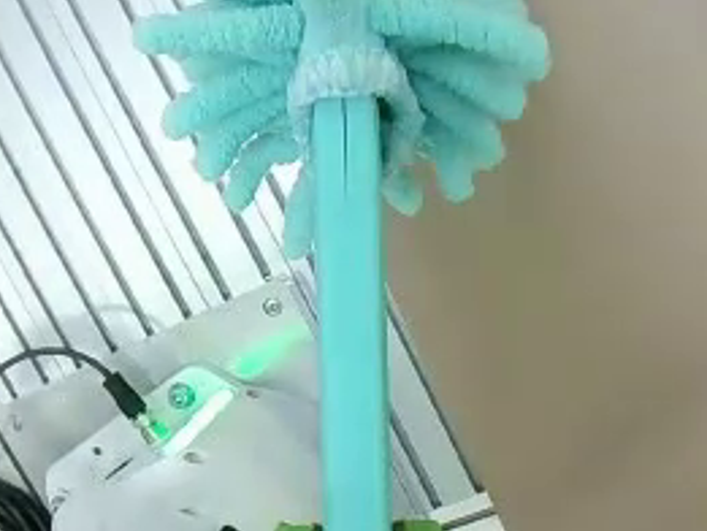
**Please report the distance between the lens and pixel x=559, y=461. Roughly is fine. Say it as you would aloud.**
forty-four centimetres

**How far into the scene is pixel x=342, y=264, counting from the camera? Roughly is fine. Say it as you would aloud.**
fourteen centimetres

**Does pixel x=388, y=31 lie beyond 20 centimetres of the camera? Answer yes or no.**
no

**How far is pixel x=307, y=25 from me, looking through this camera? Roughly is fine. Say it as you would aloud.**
fourteen centimetres

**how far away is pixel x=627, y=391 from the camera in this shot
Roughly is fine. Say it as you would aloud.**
forty-two centimetres

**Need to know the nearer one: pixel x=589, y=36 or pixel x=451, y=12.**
pixel x=451, y=12

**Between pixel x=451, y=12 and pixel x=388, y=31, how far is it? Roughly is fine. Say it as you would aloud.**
one centimetre

